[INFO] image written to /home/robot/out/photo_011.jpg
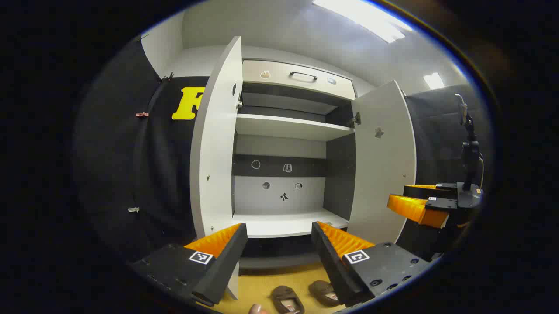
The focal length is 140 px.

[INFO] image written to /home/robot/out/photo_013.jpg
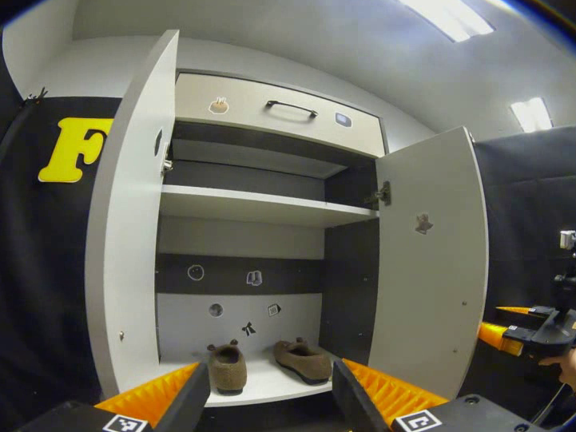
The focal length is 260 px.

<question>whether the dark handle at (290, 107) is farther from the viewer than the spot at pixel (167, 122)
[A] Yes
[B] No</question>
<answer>A</answer>
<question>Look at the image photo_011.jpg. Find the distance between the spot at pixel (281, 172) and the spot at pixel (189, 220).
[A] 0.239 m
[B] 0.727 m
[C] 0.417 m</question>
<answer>B</answer>
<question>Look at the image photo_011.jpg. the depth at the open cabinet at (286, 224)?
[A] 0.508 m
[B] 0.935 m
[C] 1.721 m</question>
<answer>A</answer>
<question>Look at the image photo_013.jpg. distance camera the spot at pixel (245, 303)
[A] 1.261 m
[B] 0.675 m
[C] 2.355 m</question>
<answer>B</answer>
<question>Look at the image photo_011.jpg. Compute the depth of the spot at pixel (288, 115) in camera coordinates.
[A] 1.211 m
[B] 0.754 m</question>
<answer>B</answer>
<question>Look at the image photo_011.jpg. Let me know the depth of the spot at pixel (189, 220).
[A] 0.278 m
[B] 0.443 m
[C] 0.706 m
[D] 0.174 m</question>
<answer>C</answer>
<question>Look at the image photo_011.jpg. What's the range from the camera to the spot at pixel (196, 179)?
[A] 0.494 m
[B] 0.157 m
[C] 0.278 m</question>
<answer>B</answer>
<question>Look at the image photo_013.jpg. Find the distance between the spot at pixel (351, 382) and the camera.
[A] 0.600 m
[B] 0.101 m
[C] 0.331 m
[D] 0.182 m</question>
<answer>B</answer>
